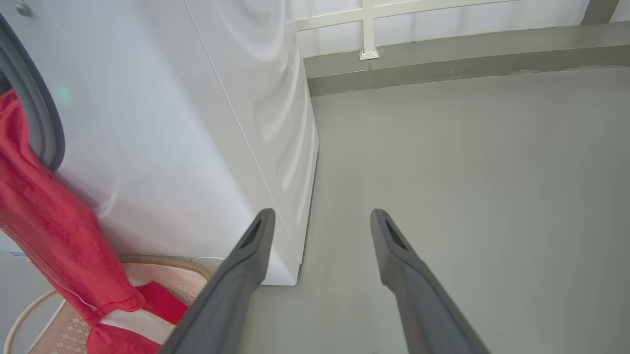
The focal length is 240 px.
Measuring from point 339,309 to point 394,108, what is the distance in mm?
684

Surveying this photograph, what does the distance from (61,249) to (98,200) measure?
0.07m

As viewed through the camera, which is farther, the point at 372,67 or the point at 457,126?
the point at 372,67

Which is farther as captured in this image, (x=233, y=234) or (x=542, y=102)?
(x=542, y=102)

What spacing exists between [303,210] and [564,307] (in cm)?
45.4

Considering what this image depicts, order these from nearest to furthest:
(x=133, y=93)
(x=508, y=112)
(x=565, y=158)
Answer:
(x=133, y=93) → (x=565, y=158) → (x=508, y=112)

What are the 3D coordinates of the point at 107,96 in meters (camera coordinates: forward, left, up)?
(0.176, 0.156, 0.078)

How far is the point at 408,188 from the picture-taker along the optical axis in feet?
1.86

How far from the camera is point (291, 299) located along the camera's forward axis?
0.44 meters

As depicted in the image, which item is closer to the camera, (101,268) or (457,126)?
(101,268)

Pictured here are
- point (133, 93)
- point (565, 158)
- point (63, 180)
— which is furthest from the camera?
point (565, 158)

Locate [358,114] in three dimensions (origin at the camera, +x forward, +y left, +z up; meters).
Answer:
(0.835, -0.152, 0.294)

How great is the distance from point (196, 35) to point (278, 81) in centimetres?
20.3

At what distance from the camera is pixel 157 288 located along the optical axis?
41.2 centimetres

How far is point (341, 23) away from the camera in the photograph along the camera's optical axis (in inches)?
35.88

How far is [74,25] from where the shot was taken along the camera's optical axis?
0.14 metres

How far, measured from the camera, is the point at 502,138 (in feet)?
2.04

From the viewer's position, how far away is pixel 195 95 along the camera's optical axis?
0.596 feet

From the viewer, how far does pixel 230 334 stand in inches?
2.37

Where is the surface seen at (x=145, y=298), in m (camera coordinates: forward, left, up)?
(0.393, 0.279, -0.164)

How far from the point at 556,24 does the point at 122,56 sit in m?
1.45

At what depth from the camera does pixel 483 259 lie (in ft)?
1.39

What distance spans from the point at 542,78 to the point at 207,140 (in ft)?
3.59
